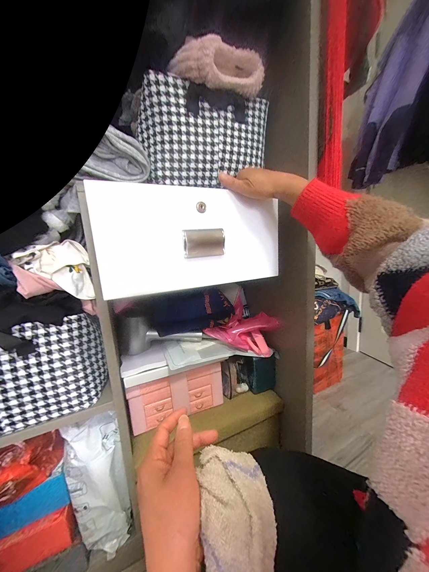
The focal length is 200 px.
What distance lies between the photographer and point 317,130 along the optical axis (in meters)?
0.40

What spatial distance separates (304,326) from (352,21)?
0.60 metres

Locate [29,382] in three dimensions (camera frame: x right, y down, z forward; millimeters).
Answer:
(-331, 173, 364)

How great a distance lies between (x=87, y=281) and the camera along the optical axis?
40.7 centimetres

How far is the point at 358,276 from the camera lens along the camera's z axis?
0.34 metres

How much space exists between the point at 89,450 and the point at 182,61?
2.514 feet

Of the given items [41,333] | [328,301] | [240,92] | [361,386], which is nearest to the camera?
[41,333]

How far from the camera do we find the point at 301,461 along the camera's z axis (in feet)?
1.25

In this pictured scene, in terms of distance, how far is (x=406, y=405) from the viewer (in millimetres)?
185

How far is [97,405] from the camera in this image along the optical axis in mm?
421

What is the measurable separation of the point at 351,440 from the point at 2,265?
3.875 feet

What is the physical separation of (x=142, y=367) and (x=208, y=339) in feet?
0.58

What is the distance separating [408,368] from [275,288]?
395mm

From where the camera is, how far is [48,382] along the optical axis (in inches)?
14.77

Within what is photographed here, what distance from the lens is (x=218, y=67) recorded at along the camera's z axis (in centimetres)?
38.0

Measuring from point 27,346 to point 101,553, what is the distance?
20.80 inches

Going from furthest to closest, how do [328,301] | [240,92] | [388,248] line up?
[328,301] → [240,92] → [388,248]

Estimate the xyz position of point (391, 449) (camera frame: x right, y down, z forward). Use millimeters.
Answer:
(163, 151, 189)

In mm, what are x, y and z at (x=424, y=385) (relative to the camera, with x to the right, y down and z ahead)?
(185, 88, 180)

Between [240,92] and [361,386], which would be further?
[361,386]

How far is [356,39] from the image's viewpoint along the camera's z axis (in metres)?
0.37

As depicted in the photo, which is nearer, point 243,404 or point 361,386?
point 243,404
